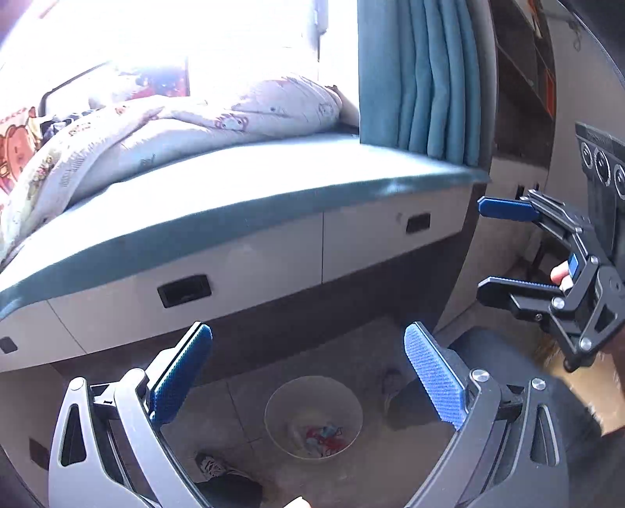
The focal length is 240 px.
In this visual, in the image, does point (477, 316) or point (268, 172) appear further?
point (477, 316)

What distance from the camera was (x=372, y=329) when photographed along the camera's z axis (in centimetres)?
103.2

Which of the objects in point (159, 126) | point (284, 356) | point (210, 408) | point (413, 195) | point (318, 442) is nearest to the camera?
point (413, 195)

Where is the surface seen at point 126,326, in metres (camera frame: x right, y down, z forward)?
(-0.284, 0.103, 0.284)

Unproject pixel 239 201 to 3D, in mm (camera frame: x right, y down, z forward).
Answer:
(-82, -68, 265)

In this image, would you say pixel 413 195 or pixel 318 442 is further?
pixel 318 442

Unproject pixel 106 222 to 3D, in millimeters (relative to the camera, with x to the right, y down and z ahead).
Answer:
(-290, -54, 248)

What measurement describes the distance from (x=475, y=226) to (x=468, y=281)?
0.32 m

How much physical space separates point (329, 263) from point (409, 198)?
0.20 m

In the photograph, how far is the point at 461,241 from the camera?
66.0 centimetres

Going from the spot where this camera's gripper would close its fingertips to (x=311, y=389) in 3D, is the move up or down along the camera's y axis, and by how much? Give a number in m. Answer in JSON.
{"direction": "down", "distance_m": 0.342}

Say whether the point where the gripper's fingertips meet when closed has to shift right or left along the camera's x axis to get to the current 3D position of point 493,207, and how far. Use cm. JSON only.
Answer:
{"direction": "right", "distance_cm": 16.6}

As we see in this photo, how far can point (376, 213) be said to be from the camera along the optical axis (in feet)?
1.32

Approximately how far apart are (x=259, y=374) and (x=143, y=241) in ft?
2.54

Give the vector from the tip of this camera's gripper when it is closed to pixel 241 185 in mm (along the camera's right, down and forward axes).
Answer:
(-96, -139, 185)

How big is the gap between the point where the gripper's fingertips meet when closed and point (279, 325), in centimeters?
69.3

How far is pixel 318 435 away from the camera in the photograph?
0.63 meters

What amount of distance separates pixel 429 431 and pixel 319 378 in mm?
486

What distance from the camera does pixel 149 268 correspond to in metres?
0.23

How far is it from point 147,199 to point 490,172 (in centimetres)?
78.4

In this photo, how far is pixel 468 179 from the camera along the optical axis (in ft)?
1.46

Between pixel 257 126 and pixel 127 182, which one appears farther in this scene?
pixel 257 126

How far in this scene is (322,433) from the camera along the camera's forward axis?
638 millimetres

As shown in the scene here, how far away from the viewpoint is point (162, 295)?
0.29 meters

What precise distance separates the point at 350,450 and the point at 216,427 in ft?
1.51

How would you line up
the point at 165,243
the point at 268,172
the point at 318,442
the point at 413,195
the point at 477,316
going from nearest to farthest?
1. the point at 165,243
2. the point at 268,172
3. the point at 413,195
4. the point at 318,442
5. the point at 477,316

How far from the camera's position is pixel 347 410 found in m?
0.59
